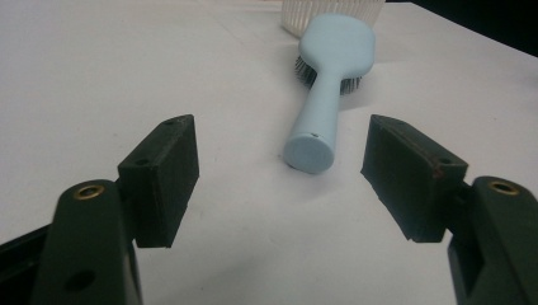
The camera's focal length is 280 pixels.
The width across the handle works out to 0.026 m.
The depth of the handle is 0.163 m.
As the crow flies, the brush located at (336, 43) to the handle located at (308, 149) is 0.137 m.
The brush located at (336, 43) appears at a camera distance of 0.251 m.
